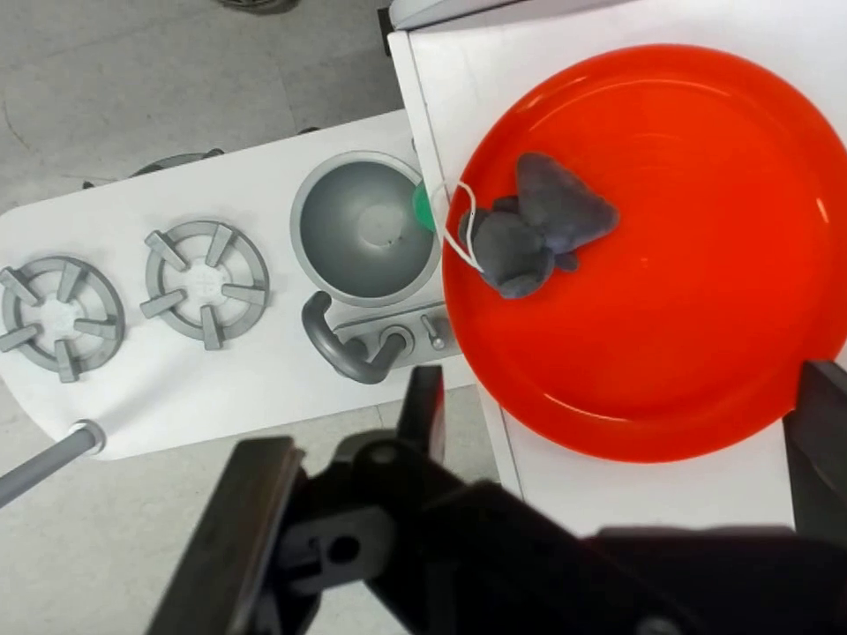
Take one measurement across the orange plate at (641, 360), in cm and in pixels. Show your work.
Real span ≈ 18.1 cm
Edges: (611, 457), (704, 49)
Span in pixels = sqrt((704 - 611)^2 + (457 - 49)^2) = 418 px
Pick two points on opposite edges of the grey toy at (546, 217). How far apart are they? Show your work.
Real span ≈ 5.8 cm
Edges: (490, 285), (578, 179)
Span in pixels = sqrt((578 - 490)^2 + (285 - 179)^2) = 138 px
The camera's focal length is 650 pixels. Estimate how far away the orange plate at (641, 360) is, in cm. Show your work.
Depth = focal length * real span / span in pixels = 650 * 18.1 / 418 = 28.1 cm
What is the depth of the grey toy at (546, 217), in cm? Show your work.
Depth = focal length * real span / span in pixels = 650 * 5.8 / 138 = 27.3 cm
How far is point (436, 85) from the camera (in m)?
0.291
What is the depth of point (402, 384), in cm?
70.8
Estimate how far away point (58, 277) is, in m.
0.687
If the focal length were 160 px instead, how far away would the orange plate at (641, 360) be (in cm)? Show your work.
Depth = focal length * real span / span in pixels = 160 * 18.1 / 418 = 6.9 cm
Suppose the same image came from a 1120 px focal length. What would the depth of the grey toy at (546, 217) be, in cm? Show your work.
Depth = focal length * real span / span in pixels = 1120 * 5.8 / 138 = 47.1 cm
